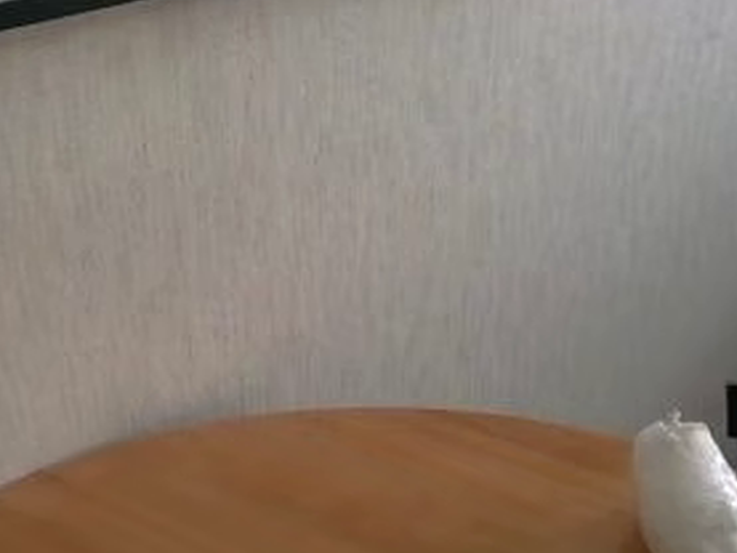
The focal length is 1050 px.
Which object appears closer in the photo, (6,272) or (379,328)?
(6,272)

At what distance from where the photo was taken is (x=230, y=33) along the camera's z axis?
552 millimetres

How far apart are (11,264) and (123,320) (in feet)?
0.26

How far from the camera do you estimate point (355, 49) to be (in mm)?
613

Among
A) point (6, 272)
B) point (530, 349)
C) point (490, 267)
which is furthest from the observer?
point (530, 349)

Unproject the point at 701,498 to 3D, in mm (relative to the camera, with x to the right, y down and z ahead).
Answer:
(141, 96, 459)

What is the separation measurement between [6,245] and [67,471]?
0.13 metres

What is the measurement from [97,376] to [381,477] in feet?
0.54

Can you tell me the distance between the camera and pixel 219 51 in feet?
1.81

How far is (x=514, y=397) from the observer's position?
0.84m

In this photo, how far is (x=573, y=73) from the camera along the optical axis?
754 mm

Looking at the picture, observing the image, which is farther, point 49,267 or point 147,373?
point 147,373

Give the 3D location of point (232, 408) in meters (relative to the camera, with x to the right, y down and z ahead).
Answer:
(-0.084, 0.081, 0.639)

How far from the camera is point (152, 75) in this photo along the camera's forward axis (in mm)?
528

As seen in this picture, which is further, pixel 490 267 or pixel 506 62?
pixel 490 267

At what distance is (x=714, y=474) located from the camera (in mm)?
468

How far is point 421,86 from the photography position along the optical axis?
0.66 metres

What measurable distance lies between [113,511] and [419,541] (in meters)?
0.16

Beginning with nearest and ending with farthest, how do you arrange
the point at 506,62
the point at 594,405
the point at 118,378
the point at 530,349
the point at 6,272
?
the point at 6,272
the point at 118,378
the point at 506,62
the point at 530,349
the point at 594,405

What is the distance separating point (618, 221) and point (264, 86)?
377 mm

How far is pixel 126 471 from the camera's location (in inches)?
21.72

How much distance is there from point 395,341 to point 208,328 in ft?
0.53

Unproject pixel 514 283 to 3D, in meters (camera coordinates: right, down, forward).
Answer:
(0.105, 0.007, 0.793)
